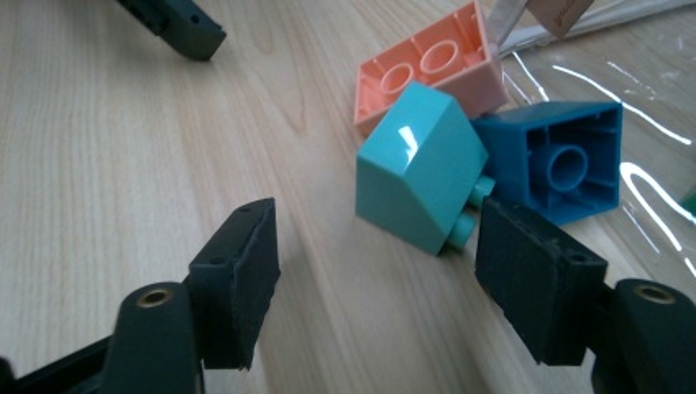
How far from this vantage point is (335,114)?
0.451 ft

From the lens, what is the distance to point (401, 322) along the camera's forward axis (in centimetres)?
9.8

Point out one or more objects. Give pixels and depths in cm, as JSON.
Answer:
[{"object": "turquoise sloped brick", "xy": [414, 164], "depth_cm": 8.7}, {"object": "peach brick", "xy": [425, 69], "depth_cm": 11.5}, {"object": "dark blue brick", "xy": [558, 161], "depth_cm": 10.7}]

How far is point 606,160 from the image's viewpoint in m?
0.103

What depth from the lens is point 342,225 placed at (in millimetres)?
113

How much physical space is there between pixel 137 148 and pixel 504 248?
0.126 metres

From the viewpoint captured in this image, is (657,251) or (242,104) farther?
(242,104)

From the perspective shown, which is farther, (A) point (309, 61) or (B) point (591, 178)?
(A) point (309, 61)

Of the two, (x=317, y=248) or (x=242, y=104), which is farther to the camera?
(x=242, y=104)

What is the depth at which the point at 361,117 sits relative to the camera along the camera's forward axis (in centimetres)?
12.5

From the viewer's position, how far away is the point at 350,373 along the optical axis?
9.2 cm

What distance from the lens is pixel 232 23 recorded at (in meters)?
0.169

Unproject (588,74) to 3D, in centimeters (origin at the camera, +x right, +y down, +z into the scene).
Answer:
(10.0, -5.1, 14.7)

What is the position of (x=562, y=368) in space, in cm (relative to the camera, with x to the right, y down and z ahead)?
(5.6, 4.4, 9.2)

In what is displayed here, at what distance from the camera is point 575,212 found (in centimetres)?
10.6

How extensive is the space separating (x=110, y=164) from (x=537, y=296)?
13.7cm

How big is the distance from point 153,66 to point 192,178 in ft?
0.214

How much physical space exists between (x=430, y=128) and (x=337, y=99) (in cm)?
6.0
